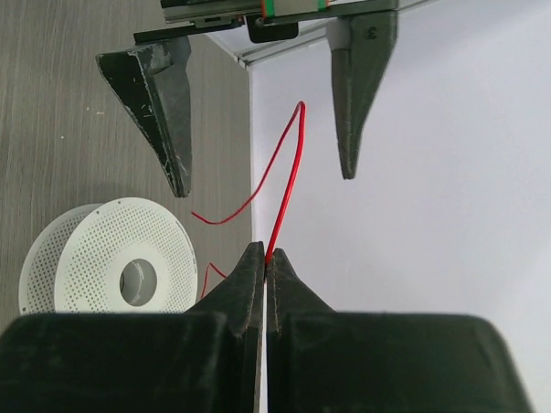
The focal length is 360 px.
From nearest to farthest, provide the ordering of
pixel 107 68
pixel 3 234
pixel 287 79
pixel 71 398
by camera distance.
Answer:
pixel 71 398
pixel 107 68
pixel 3 234
pixel 287 79

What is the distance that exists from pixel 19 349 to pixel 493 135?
2.318 feet

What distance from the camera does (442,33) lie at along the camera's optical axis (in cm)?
66.9

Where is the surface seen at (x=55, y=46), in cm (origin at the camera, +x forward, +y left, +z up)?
(42.0, 26.3, 19.1)

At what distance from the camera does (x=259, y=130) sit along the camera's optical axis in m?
0.832

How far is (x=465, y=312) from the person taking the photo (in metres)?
0.587

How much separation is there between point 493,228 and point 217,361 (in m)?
0.658

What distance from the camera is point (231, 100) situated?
74.6 cm

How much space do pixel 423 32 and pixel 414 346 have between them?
788 millimetres

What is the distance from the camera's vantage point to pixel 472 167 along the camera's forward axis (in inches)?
24.12

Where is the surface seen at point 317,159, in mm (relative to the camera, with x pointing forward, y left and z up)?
(754, -88, 99)

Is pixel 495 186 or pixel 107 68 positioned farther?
pixel 495 186

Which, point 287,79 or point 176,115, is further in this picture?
point 287,79

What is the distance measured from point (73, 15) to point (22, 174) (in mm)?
219

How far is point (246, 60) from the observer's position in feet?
2.806

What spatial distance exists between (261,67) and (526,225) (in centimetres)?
63.5

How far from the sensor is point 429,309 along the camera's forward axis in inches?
24.17

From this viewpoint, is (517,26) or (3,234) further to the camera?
(517,26)

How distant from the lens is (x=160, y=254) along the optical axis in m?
0.443

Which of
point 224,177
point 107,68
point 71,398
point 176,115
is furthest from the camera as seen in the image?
point 224,177

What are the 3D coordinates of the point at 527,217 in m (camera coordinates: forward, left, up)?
(0.565, -0.400, -0.017)

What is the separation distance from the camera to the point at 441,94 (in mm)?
654
